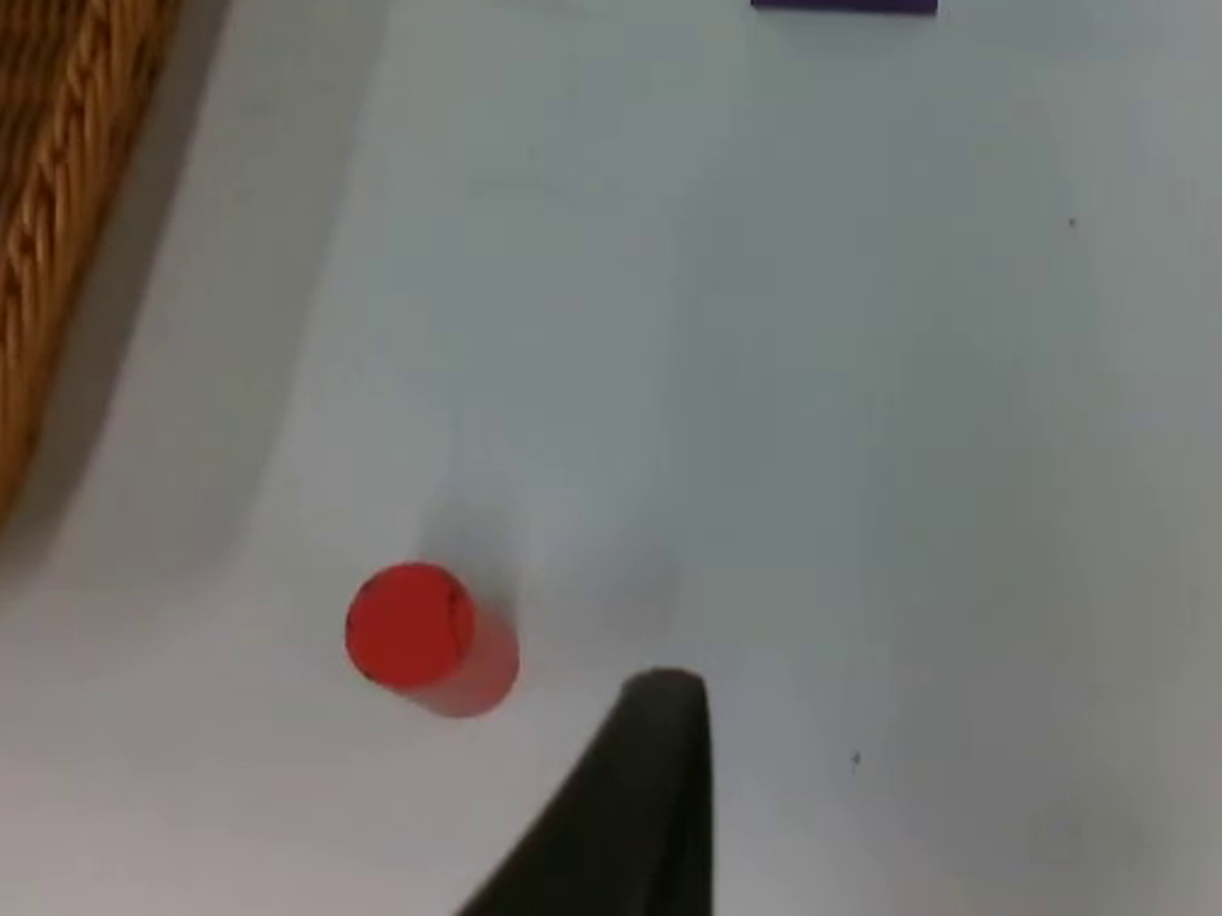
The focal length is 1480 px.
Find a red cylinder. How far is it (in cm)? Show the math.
Location: (433, 647)
Endpoints: (406, 695), (461, 584)
Span in the image = sqrt((461 - 406)**2 + (695 - 584)**2) = 124 px
Real span ~ 2.7 cm
Distance from the camera = focal length * real span / span in the image = 1480 * 2.7 / 124 = 32.2 cm
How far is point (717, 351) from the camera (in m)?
0.426
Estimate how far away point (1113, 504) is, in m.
0.410
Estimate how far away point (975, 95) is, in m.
0.460
